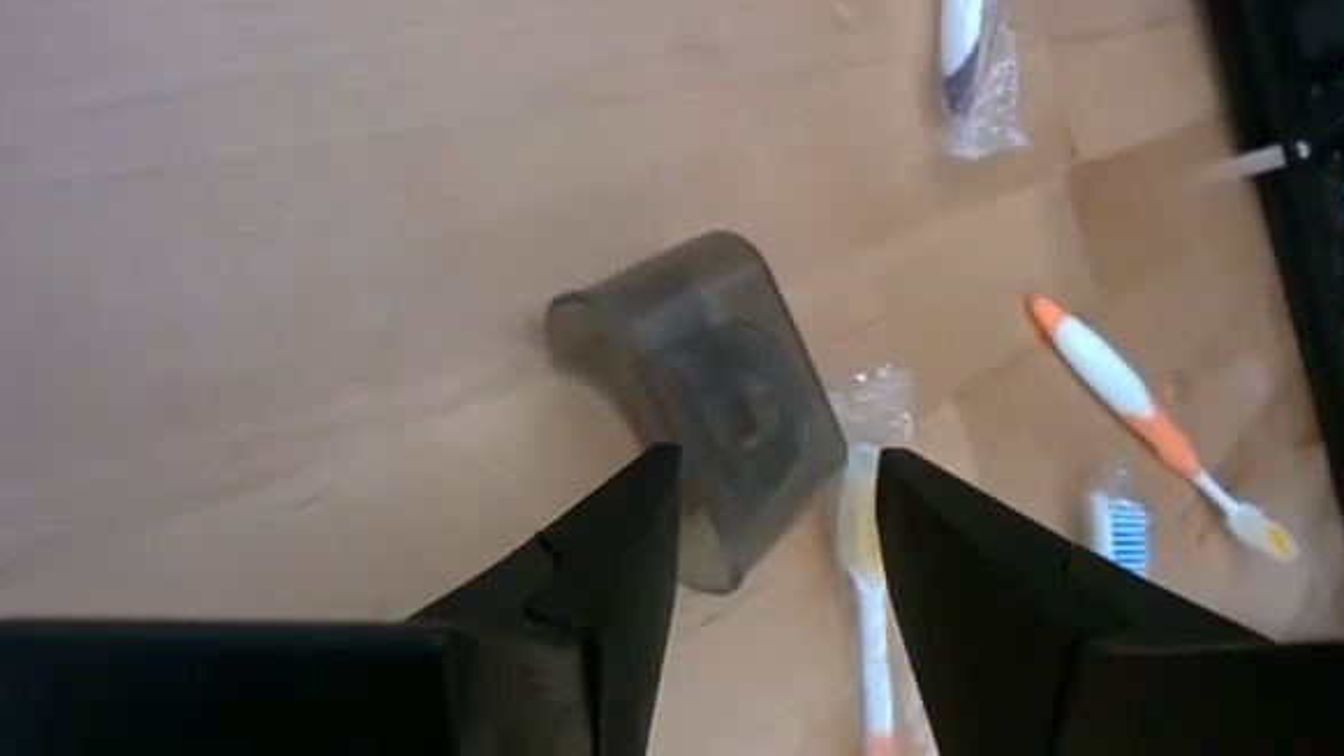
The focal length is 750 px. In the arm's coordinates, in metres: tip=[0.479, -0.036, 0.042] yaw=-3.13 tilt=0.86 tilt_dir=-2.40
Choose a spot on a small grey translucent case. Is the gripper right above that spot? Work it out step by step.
Small grey translucent case: pixel (702, 396)
Spot straight below the gripper: (713, 478)
Error right in the picture ≈ -0.002 m
Error up in the picture ≈ 0.013 m
Picture right, in the arm's axes = (cos(yaw), sin(yaw)) = (cos(-3.13), sin(-3.13)) = (-1.000, -0.012)
Picture up, in the arm's axes = (-sin(yaw), cos(yaw)) = (0.012, -1.000)
Move = error right * picture right + error up * picture up = -0.002 * (-1.000, -0.012) + 0.013 * (0.012, -1.000) = (0.002, -0.013) m
New position = tip + move = (0.479, -0.036) + (0.002, -0.013) = (0.481, -0.049) m
Distance to move = sqrt(0.002^2 + (-0.013)^2) = 0.013 m
Lined up (within 0.02 m)? 0.013 < 0.02, so yes
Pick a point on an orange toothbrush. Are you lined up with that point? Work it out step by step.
Orange toothbrush: pixel (861, 595)
Spot straight below the gripper: (713, 478)
Error right in the picture ≈ 0.064 m
Error up in the picture ≈ -0.027 m
Picture right, in the arm's axes = (cos(yaw), sin(yaw)) = (cos(-3.13), sin(-3.13)) = (-1.000, -0.012)
Picture up, in the arm's axes = (-sin(yaw), cos(yaw)) = (0.012, -1.000)
Move = error right * picture right + error up * picture up = 0.064 * (-1.000, -0.012) + (-0.027) * (0.012, -1.000) = (-0.064, 0.026) m
New position = tip + move = (0.479, -0.036) + (-0.064, 0.026) = (0.415, -0.010) m
Distance to move = sqrt((-0.064)^2 + 0.026^2) = 0.069 m
Lined up (within 0.02 m)? 0.069 >= 0.02, so no
